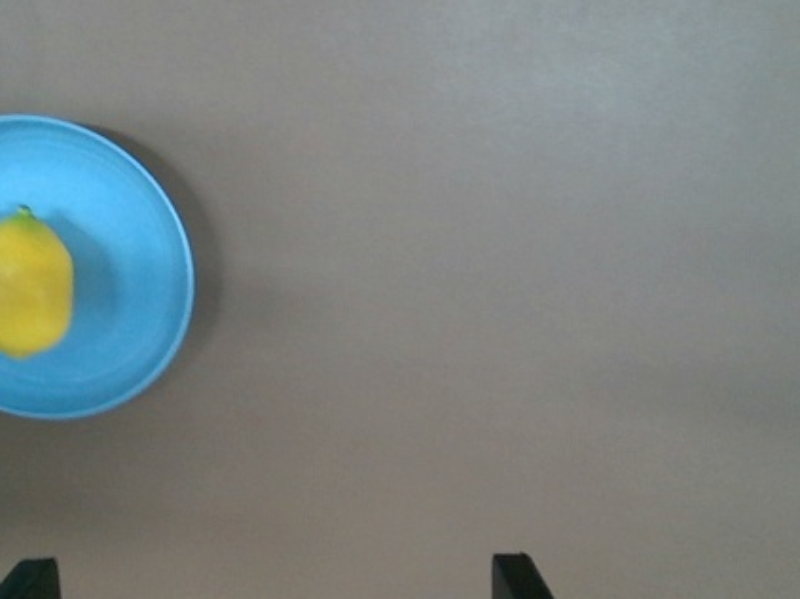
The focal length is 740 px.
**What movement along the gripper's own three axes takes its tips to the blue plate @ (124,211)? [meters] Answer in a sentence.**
It needs 0.115 m to the left, 0.080 m up and 0.313 m forward.

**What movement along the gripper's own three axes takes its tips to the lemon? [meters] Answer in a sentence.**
It needs 0.164 m to the left, 0.038 m up and 0.268 m forward.

